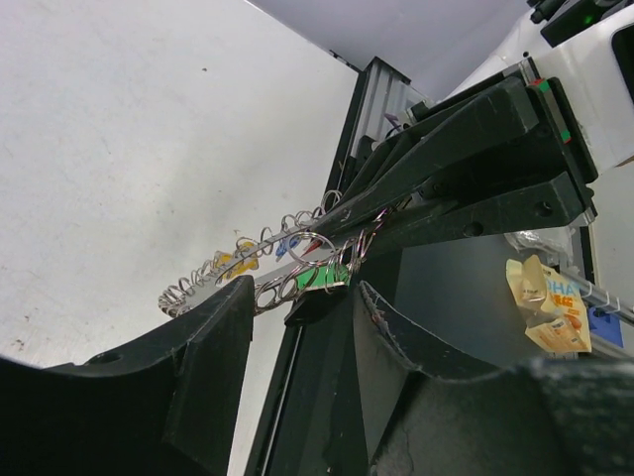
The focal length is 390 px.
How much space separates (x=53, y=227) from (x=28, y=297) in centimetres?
8.0

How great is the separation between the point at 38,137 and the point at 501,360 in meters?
0.759

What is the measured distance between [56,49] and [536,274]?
0.842 metres

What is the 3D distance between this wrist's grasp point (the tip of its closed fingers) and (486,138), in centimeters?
9.5

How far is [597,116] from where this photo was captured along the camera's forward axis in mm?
149

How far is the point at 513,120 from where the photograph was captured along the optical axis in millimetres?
147

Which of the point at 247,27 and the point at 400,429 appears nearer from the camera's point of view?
the point at 400,429

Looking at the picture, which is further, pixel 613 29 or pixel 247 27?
pixel 247 27

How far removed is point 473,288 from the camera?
2.290 feet

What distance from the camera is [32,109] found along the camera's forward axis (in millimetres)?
457

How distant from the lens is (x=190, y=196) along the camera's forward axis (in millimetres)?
512

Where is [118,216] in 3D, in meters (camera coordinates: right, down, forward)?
(-0.235, -0.031, 0.463)

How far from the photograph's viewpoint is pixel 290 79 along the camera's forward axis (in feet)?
2.173

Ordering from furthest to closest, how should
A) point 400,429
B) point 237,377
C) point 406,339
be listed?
point 237,377 > point 406,339 > point 400,429

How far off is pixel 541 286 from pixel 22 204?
796 millimetres

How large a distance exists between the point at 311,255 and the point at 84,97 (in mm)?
453

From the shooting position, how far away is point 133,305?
1.439 ft

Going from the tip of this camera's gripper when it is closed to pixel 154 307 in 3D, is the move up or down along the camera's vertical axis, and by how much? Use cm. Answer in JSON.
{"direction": "down", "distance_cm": 5.8}

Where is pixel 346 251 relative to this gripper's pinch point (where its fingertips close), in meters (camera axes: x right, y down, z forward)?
(0.021, -0.012, 0.054)

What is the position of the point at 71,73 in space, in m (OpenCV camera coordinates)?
(-0.312, -0.216, 0.493)

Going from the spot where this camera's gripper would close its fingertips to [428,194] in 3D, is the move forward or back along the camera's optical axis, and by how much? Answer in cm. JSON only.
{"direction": "forward", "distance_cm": 6.0}

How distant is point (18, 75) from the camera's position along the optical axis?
1.518 feet

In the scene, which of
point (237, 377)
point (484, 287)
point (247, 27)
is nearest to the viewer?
point (237, 377)

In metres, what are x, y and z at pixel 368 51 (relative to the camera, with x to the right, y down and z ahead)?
(0.106, -0.382, 0.774)

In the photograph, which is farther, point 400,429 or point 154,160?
point 154,160

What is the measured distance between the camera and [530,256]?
0.781 metres

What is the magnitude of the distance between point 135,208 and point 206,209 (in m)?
0.087
